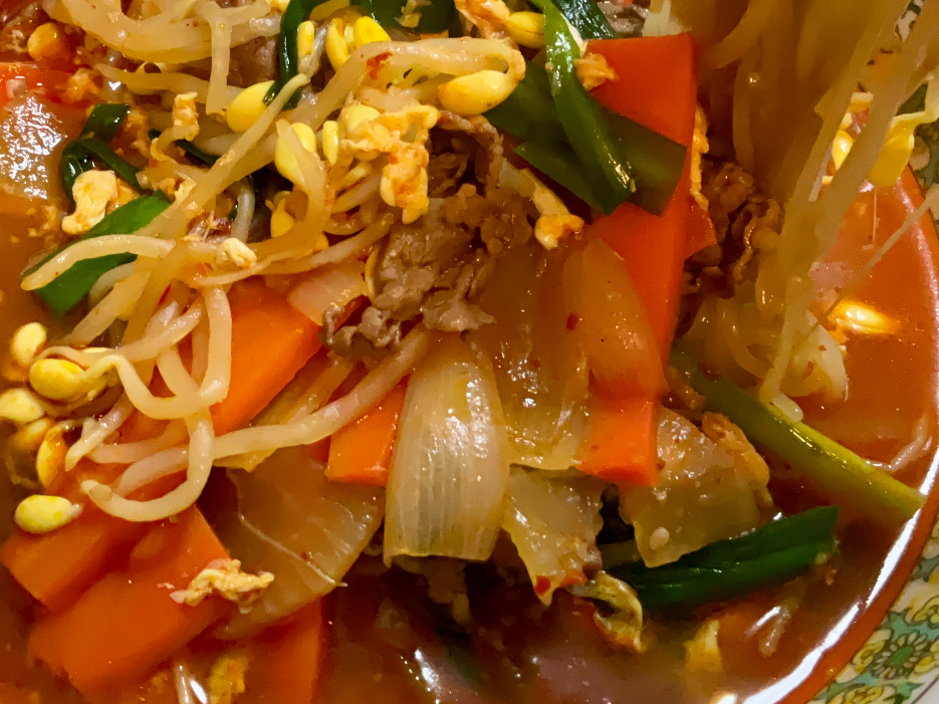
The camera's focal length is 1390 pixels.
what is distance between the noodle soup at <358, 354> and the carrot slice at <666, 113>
52 mm

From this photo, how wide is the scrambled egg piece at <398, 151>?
12 mm

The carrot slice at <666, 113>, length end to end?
42 mm

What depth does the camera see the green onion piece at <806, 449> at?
198 mm

